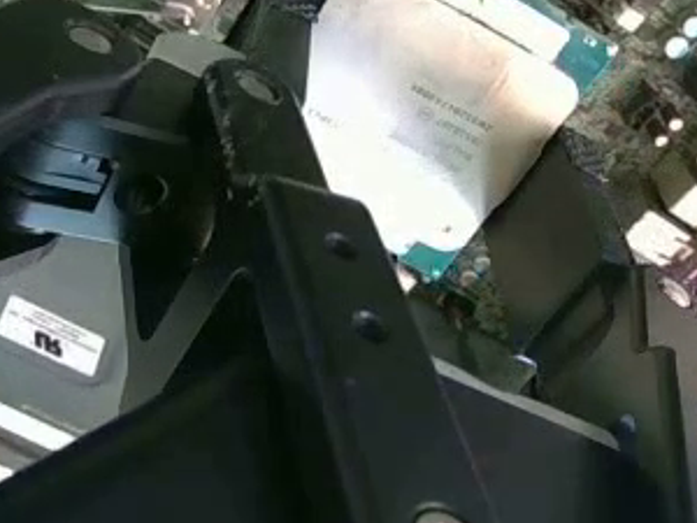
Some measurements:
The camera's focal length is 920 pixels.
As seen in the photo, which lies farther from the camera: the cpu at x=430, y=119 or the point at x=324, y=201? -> It's the cpu at x=430, y=119.
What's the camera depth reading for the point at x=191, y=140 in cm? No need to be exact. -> 11 cm from the camera.
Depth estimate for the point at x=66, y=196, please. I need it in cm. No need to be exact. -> Estimated at 11 cm.
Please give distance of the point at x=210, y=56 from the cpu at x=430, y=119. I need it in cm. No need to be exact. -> 4 cm or so.
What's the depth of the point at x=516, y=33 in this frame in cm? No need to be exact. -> I'd say 14 cm.
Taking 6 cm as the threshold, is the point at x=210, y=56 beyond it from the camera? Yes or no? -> Yes.
